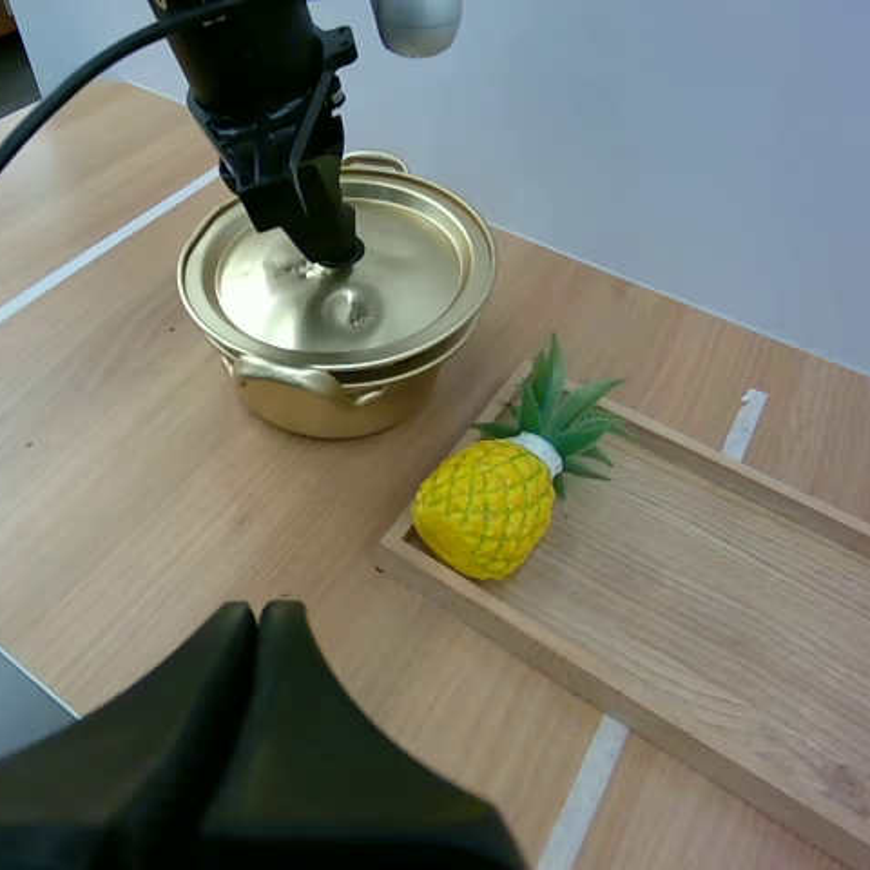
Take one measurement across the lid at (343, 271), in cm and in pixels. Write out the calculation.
Real span ≈ 17.1 cm
Edges: (193, 317), (487, 228)
Apparent span = √((487 - 193)² + (317 - 228)²) = 307 px
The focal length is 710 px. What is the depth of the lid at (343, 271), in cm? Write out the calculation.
Distance = focal length · real span / apparent span = 710 · 17.1 / 307 = 39.5 cm
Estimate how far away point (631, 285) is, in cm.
51.2
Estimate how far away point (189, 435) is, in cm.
41.5
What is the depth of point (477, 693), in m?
0.322
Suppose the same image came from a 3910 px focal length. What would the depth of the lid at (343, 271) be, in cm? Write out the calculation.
Distance = focal length · real span / apparent span = 3910 · 17.1 / 307 = 217.8 cm
